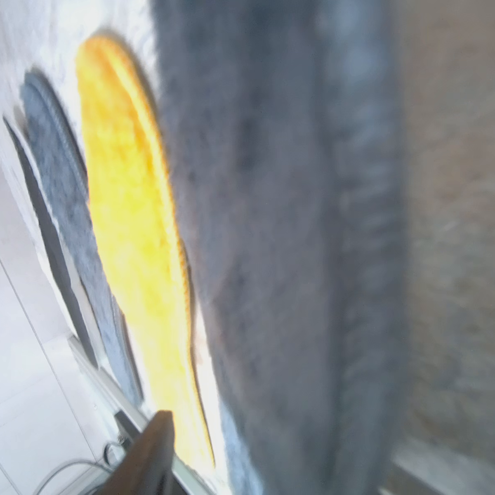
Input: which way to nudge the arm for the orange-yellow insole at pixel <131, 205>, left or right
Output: It's left for the orange-yellow insole at pixel <131, 205>.
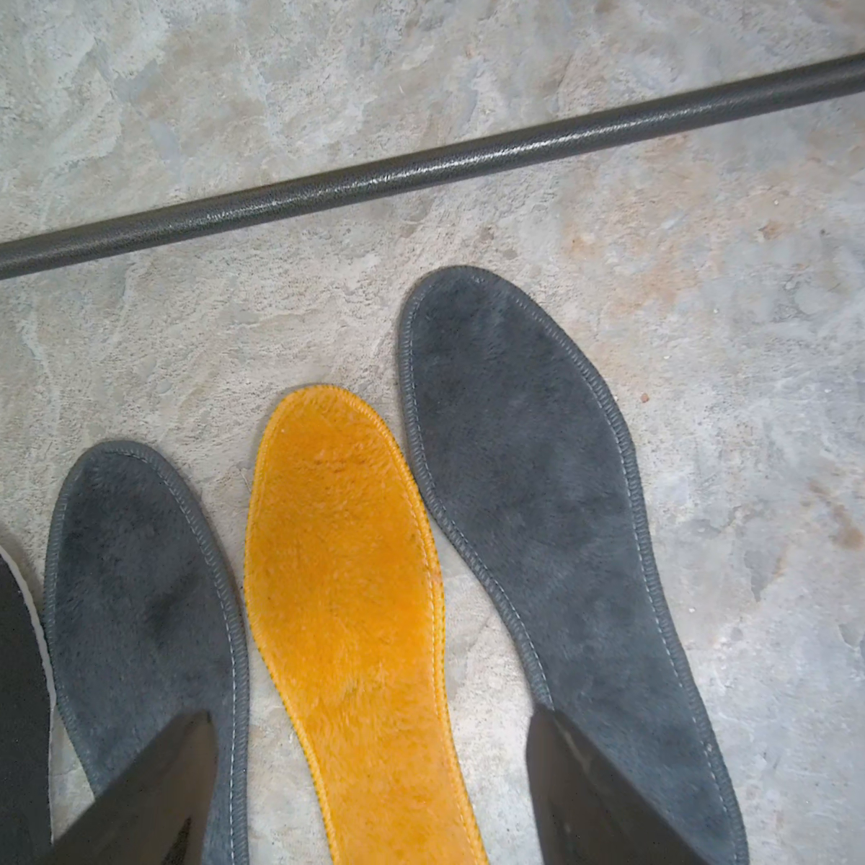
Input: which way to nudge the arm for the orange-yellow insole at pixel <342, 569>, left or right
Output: It's left for the orange-yellow insole at pixel <342, 569>.
